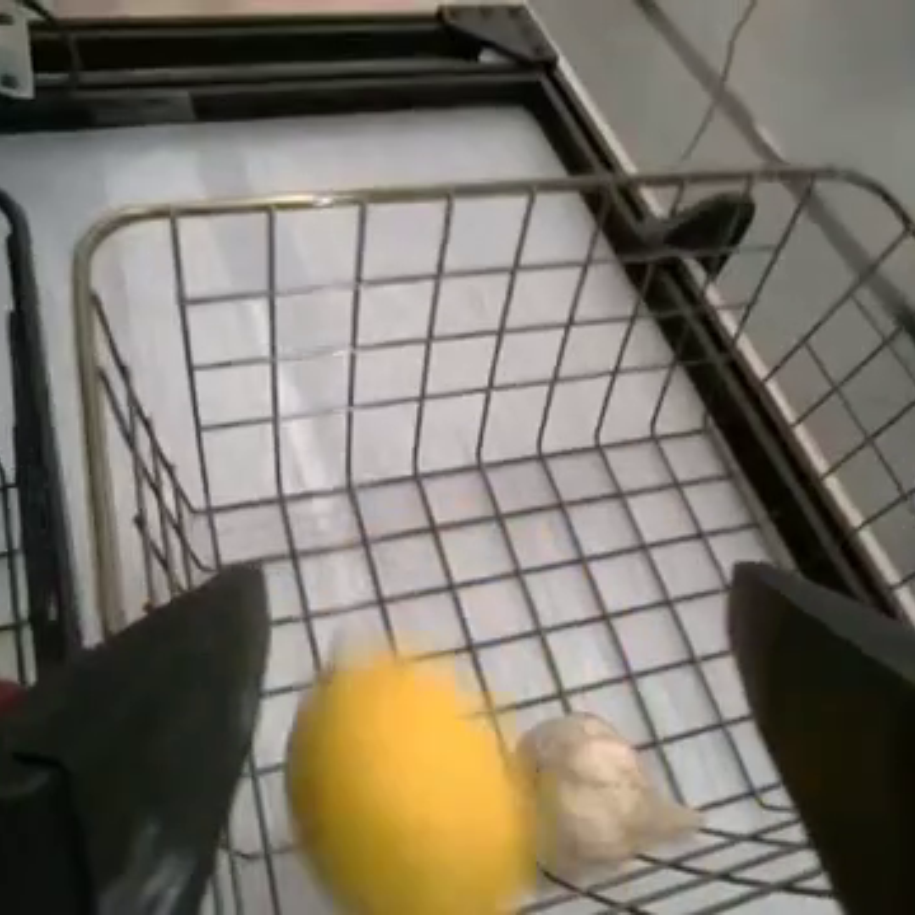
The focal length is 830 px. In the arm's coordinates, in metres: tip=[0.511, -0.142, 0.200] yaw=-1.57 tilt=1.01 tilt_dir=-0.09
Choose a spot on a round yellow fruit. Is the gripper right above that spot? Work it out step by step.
Round yellow fruit: at (407, 773)
Going straight down, the gripper lands at: (410, 779)
Error right in the image ≈ 0.000 m
Error up in the image ≈ 0.001 m
Image right, in the arm's axes = (cos(yaw), sin(yaw)) = (cos(-1.57), sin(-1.57)) = (0.001, -1.000)
Image up, in the arm's axes = (-sin(yaw), cos(yaw)) = (1.000, 0.001)
Move = error right × image right + error up × image up = 0.000 × (0.001, -1.000) + 0.001 × (1.000, 0.001) = (0.001, 0.000) m
Target = tip + move = (0.511, -0.142) + (0.001, 0.000) = (0.512, -0.142) m
Distance to move = √(0.001² + 0.000²) = 0.001 m
Lined up (within 0.02 m)? 0.001 < 0.02, so yes
